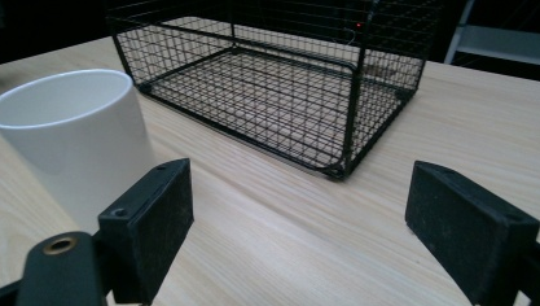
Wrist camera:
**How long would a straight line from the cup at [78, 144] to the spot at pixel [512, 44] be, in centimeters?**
Best guess: 193.4 cm.

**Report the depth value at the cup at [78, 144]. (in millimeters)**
The depth is 145 mm.

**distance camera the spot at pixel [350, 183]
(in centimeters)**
The spot at pixel [350, 183] sits about 24.1 cm away.

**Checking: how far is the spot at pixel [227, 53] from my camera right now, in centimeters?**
Roughly 49.8 cm from the viewpoint.

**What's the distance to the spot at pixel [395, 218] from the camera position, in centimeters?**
It's roughly 21.2 cm from the lens.

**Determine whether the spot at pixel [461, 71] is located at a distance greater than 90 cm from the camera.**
no

